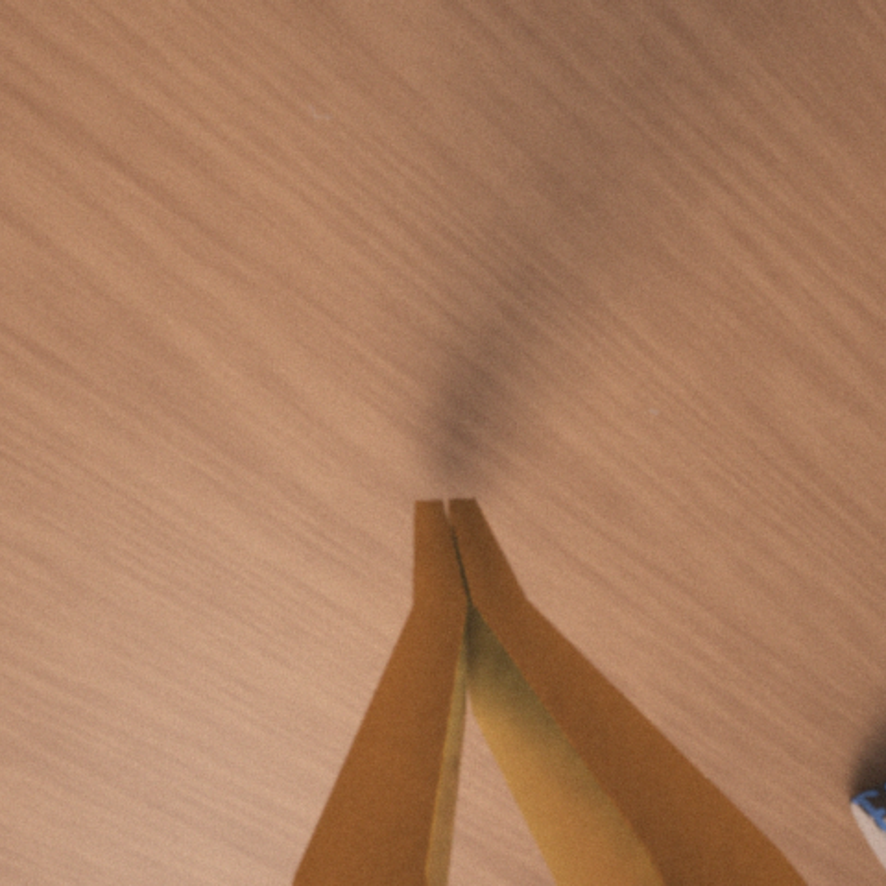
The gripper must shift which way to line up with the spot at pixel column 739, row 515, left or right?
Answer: Right.
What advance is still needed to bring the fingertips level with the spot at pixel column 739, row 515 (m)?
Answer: 0.011 m.
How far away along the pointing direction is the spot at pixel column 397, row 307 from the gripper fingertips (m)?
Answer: 0.010 m.
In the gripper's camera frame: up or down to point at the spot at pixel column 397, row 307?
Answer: Up.
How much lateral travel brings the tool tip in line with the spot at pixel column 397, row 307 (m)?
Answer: 0.007 m left.
